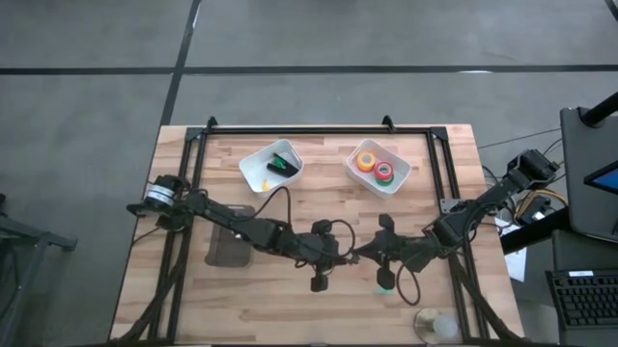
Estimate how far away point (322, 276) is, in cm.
74.3
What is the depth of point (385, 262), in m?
0.78
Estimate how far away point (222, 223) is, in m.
0.68
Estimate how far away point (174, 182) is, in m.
0.71
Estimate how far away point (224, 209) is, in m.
0.69
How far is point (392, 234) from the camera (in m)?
0.76
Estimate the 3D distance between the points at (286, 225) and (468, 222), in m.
0.42
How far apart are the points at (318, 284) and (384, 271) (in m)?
0.17
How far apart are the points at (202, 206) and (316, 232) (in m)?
0.32
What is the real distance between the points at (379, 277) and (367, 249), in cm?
9.8
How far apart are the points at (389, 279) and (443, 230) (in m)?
0.17
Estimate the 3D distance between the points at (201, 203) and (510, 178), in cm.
67.6
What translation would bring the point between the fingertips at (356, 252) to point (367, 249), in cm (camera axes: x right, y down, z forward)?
2.6, -1.2, -1.7
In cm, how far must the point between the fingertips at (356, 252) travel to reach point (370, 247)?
4.6
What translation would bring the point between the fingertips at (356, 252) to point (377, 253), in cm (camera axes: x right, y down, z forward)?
4.4, -1.2, -5.6
